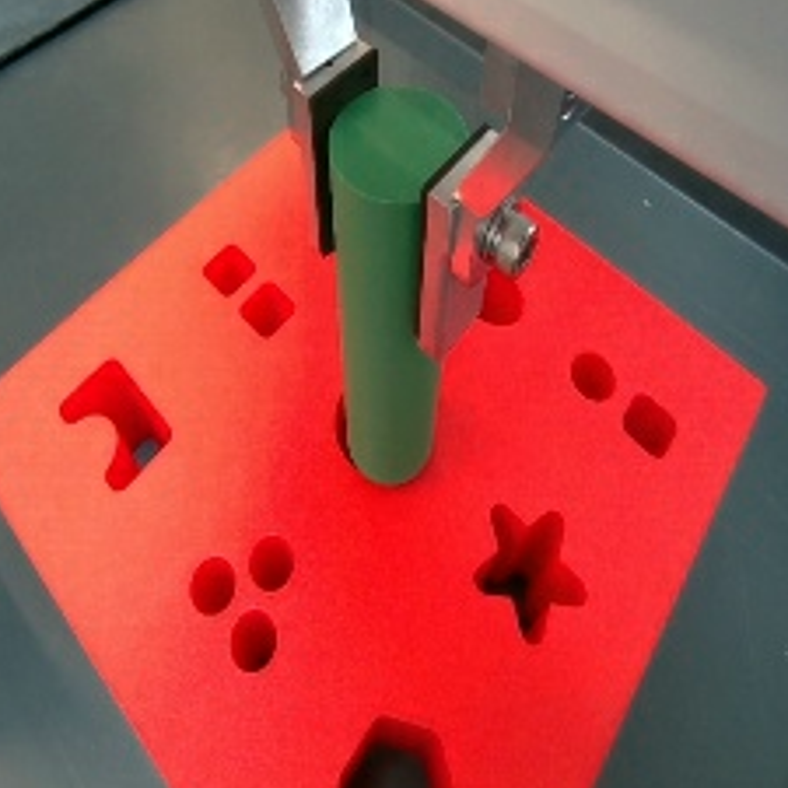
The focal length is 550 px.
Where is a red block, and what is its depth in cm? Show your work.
Location: (264, 618)
Opposite edges: (137, 733), (639, 291)
Apparent span = √((639 - 137)² + (733 - 291)²) = 669 px
Actual span ≈ 23.1 cm
Distance = focal length × actual span / apparent span = 550 × 23.1 / 669 = 19.0 cm
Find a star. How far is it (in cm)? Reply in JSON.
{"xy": [527, 569], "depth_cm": 21.9}
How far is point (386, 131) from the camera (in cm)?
12.7
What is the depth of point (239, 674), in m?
0.171
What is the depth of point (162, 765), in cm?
15.9
